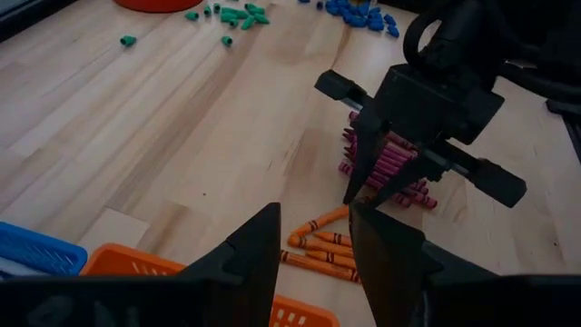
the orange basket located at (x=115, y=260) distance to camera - 18.2 centimeters
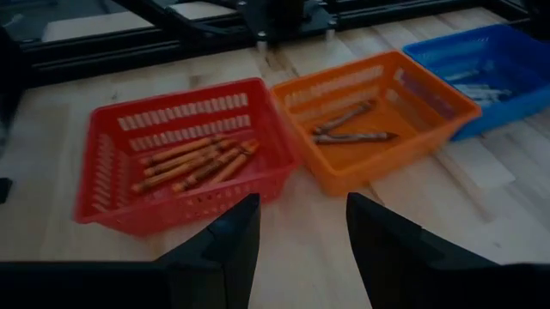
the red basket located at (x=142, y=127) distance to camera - 25.6 centimeters
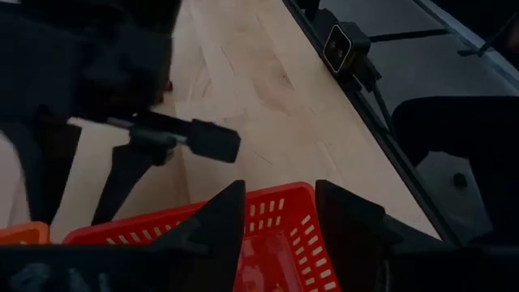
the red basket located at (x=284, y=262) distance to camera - 20.2 centimeters
